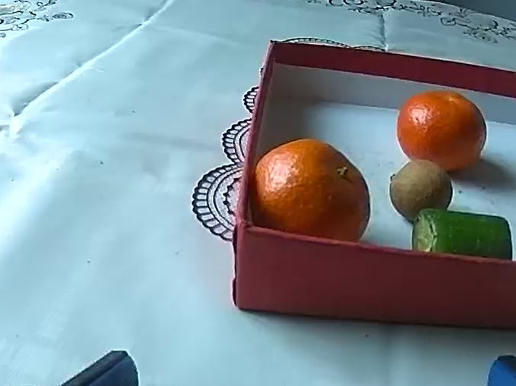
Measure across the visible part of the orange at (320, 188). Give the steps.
Actual size ≈ 4.0 cm
Opposite edges: (254, 179), (368, 195)
Size in the image = √((368 - 254)² + (195 - 179)²) = 115 px
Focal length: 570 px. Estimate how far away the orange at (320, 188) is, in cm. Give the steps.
Distance = focal length · actual size / size in the image = 570 · 4.0 / 115 = 19.8 cm
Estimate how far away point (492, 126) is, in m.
0.335
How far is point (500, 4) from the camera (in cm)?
115.1
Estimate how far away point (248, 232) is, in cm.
16.8
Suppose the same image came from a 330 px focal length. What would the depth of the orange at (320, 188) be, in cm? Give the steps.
Distance = focal length · actual size / size in the image = 330 · 4.0 / 115 = 11.5 cm
